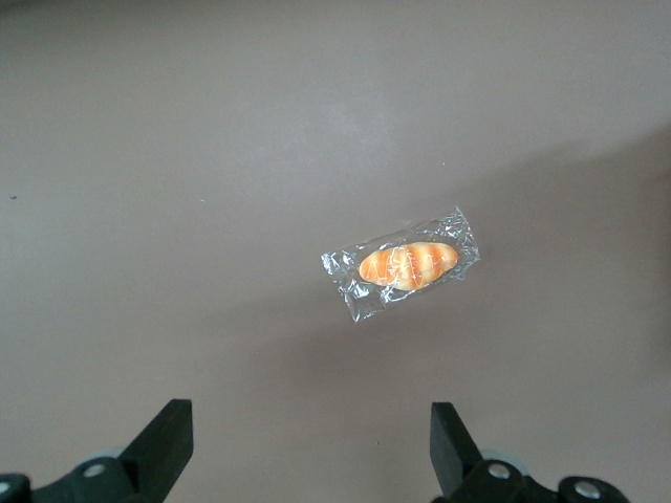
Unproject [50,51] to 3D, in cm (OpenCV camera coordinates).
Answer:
(-37.2, -26.6, 52.4)

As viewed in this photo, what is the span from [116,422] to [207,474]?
15.6cm

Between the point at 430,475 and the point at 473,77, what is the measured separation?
0.57m

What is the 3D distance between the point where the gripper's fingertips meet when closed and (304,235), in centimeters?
40.5

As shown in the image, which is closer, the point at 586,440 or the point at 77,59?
the point at 77,59

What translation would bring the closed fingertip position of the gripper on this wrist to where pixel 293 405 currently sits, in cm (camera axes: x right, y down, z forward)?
(-5.5, 16.5, 43.2)

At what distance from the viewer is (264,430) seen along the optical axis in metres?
0.60

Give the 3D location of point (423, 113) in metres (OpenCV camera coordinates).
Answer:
(0.111, -0.188, 0.533)

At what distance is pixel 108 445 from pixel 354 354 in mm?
400

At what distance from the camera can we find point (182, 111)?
535 millimetres

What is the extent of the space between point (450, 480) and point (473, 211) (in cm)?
46.7

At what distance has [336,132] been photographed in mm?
538

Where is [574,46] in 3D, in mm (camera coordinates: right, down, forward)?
(302, -270, 517)

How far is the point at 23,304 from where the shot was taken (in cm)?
57.9

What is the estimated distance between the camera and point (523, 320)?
0.57 m

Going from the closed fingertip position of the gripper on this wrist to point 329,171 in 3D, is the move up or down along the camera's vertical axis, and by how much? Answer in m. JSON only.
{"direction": "up", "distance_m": 0.167}

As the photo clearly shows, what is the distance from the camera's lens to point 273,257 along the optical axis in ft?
1.85

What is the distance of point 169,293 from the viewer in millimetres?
574

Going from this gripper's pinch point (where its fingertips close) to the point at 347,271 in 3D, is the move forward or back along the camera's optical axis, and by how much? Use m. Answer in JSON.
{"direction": "forward", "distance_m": 0.398}

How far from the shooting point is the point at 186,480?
61.8cm

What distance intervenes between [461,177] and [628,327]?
324 millimetres

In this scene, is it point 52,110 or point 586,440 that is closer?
point 52,110

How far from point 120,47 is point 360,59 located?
1.020 ft

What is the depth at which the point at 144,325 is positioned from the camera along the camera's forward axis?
0.58 meters
